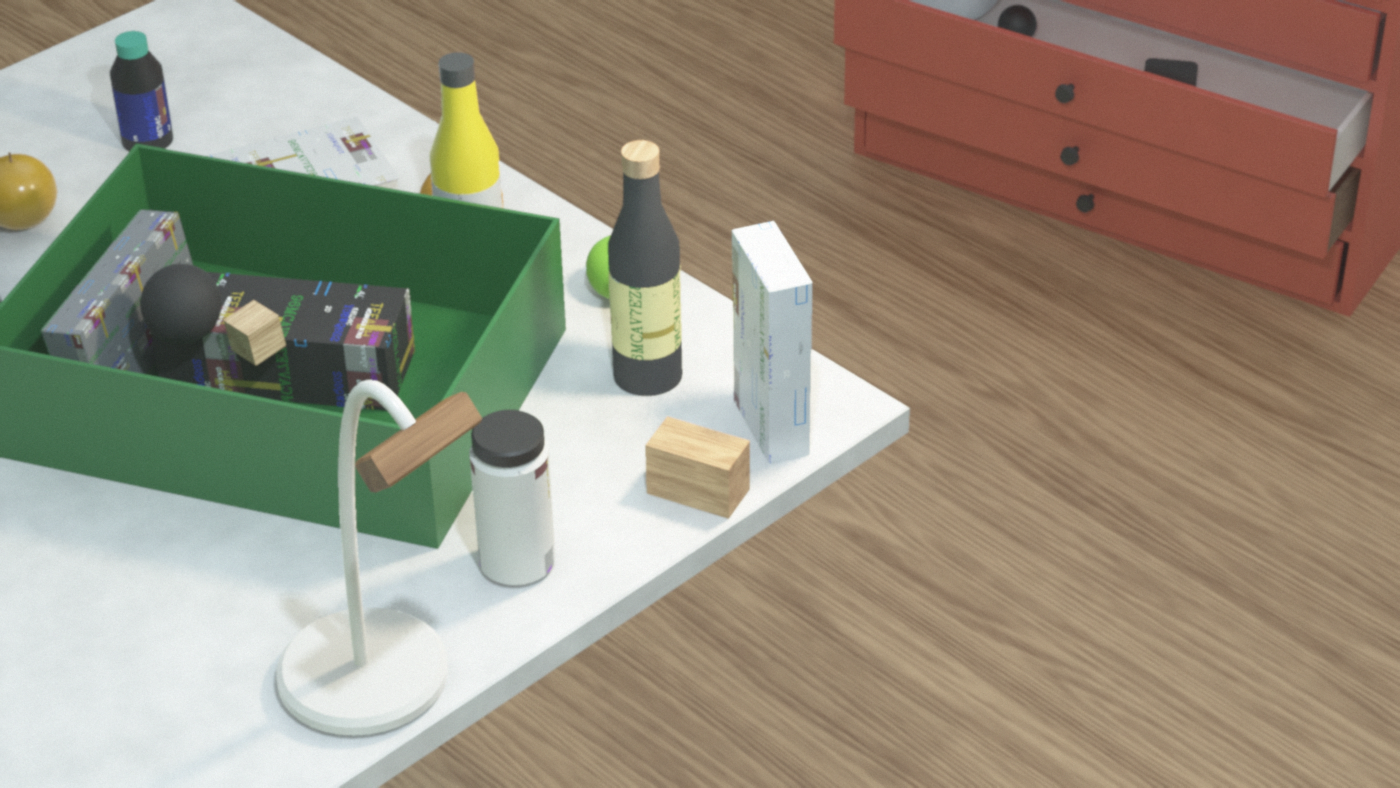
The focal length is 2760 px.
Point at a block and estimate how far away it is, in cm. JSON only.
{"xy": [697, 467], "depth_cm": 220.7}
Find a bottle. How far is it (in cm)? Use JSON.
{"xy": [644, 282], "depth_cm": 227.5}
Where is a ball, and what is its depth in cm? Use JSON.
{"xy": [180, 303], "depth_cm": 225.6}
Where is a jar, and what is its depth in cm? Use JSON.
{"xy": [512, 497], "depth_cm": 210.4}
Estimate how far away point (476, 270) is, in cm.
241.0
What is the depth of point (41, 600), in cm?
216.4
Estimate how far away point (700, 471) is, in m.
2.208
